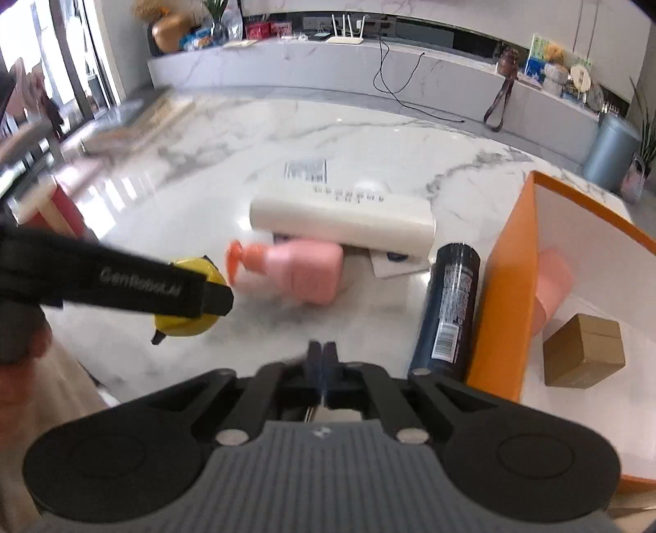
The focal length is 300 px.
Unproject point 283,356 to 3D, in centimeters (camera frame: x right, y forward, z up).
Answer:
(-3.1, 24.0, -6.5)

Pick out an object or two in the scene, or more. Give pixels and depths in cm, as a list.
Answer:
- orange box (498, 312): 18.5 cm

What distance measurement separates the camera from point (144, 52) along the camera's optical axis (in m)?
1.773

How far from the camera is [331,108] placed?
51.4 centimetres

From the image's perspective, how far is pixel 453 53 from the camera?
1.298 meters

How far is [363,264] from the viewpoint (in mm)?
293

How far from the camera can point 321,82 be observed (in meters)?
1.557

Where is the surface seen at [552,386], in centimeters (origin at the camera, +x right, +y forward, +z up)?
(20.3, 20.3, -9.7)

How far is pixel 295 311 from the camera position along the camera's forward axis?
10.39 inches

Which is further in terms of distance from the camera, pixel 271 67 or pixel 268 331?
pixel 271 67

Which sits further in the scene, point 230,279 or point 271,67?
point 271,67

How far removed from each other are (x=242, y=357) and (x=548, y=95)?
1.767 metres

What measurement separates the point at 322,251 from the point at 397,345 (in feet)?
0.316

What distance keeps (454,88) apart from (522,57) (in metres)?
0.530

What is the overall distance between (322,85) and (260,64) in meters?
0.444

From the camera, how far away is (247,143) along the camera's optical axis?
44.4 cm

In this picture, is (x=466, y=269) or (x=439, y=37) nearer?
(x=466, y=269)

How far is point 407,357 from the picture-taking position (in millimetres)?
236
